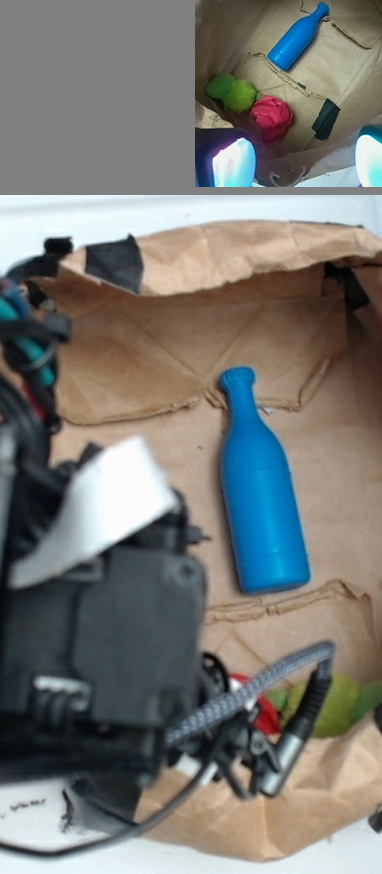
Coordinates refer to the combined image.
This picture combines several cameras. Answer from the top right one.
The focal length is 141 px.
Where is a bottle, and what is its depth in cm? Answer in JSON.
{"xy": [296, 37], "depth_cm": 18.4}
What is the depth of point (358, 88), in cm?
19.5
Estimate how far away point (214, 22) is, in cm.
16.2
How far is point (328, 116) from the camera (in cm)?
19.9
